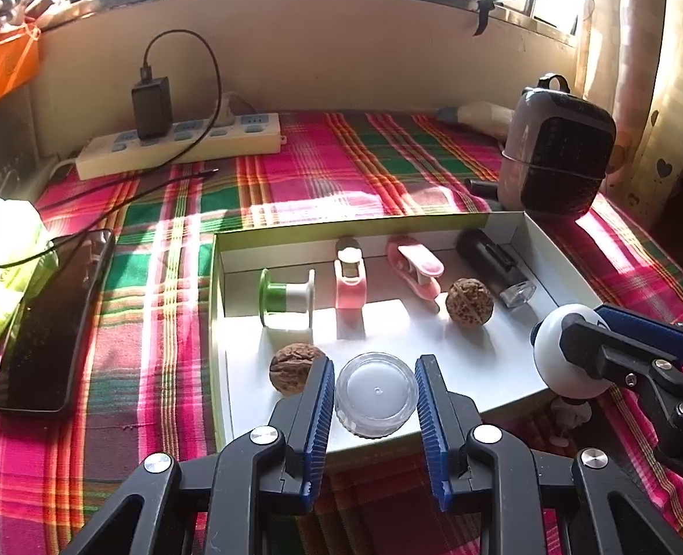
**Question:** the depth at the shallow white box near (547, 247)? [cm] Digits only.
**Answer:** 24.2

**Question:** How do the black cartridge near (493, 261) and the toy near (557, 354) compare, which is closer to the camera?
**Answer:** toy

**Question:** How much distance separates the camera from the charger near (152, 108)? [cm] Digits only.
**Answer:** 32.6

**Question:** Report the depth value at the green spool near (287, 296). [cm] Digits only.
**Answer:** 19.5

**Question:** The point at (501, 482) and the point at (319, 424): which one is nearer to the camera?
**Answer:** point at (501, 482)

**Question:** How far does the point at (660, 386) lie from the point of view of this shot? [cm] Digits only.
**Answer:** 7.8

